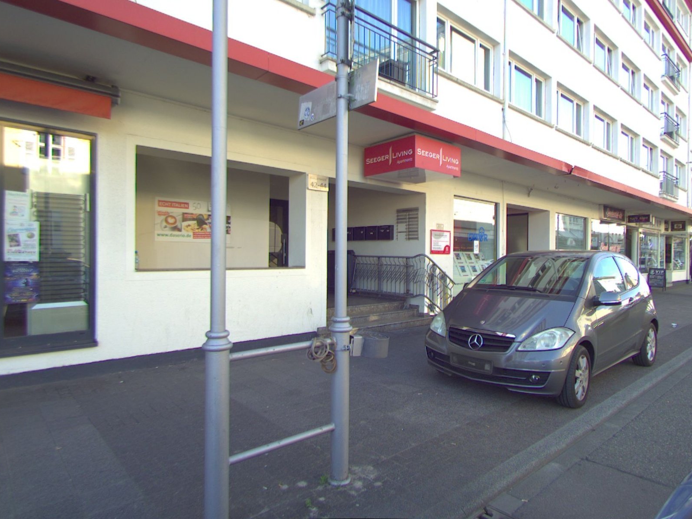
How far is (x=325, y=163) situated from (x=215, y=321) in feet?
9.94

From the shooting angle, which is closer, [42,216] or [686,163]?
[42,216]

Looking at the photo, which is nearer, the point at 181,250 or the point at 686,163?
the point at 181,250

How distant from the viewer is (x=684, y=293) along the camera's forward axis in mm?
16950

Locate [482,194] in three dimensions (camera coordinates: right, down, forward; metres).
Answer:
(3.33, -1.52, 10.33)

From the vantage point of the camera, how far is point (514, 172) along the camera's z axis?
1027cm

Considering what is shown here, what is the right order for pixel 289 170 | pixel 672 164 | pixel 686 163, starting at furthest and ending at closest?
1. pixel 686 163
2. pixel 672 164
3. pixel 289 170

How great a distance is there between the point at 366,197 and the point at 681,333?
7059 millimetres

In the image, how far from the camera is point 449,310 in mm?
5125

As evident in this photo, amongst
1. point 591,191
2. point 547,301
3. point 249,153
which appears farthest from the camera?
point 591,191

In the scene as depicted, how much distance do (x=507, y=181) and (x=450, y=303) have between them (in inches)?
274

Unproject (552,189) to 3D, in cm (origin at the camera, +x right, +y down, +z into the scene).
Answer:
(626, -204, 1278)

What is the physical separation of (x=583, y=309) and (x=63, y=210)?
587 cm

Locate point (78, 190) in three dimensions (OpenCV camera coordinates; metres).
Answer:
(-3.15, -0.79, 5.19)

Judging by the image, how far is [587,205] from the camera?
1443 centimetres

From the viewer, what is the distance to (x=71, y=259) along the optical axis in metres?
5.13

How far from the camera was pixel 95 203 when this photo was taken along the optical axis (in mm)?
5167

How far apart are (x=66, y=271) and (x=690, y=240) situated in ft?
99.2

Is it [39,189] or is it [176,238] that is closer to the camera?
[39,189]

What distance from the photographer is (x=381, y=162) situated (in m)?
7.30

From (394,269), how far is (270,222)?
2.90m

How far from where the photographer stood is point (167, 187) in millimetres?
7590

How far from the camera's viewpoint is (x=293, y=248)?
24.0 ft
